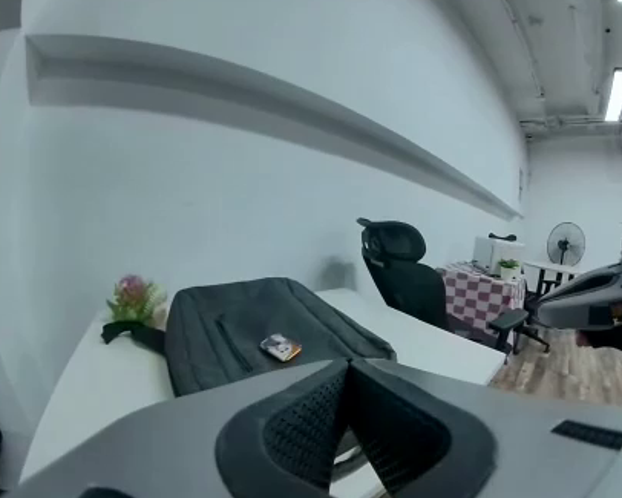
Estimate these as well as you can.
Point to a backpack, then give the depth in cm. Write 'NOT_FOUND' for anything that's not in the picture.

(255, 331), 42.1 centimeters

Along the viewing direction, how far away is point (288, 353)?

35.8 centimeters

Let me know whether point (376, 196) is farther from the camera than 80 centimeters.

yes

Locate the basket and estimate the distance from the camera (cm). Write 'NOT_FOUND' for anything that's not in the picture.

NOT_FOUND

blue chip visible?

no

